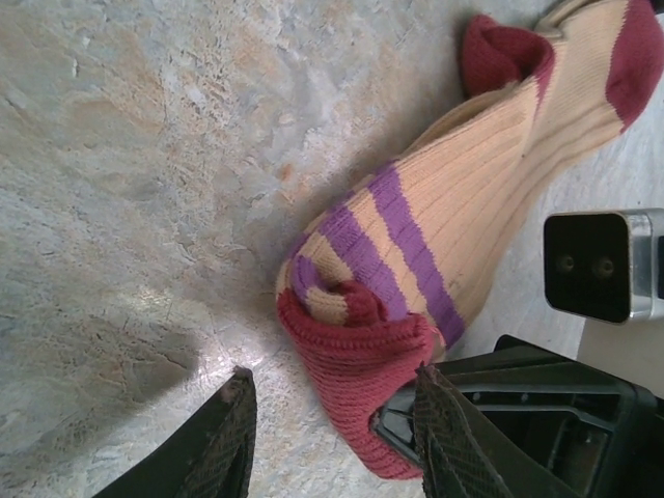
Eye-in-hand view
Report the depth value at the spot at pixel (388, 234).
Around 128 mm.

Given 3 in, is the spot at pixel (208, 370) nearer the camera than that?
No.

